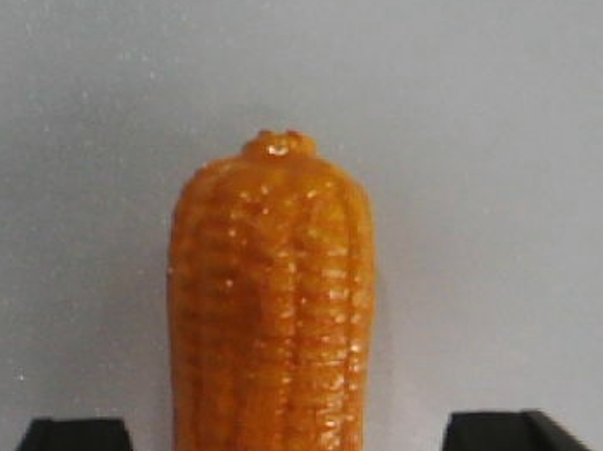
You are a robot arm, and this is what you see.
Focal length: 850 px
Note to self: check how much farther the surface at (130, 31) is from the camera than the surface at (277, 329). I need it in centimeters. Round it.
5 centimetres.
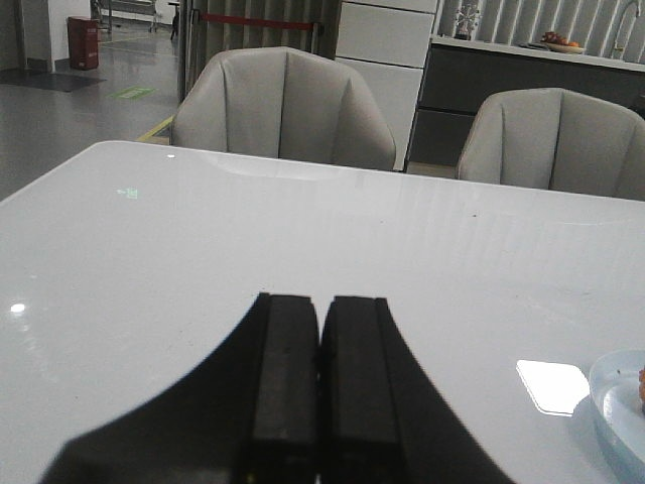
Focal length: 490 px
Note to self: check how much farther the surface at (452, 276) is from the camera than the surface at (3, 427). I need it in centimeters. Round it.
25 centimetres.
